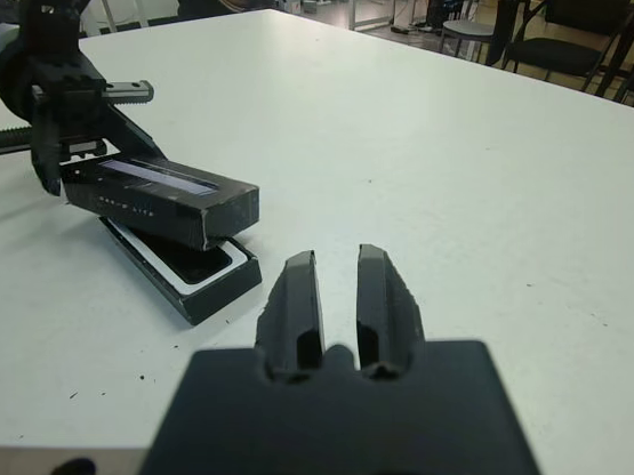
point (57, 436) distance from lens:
0.152 m
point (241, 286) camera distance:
0.206 m
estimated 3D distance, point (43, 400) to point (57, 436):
0.023 m
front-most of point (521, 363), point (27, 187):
point (521, 363)
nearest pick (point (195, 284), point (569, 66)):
point (195, 284)
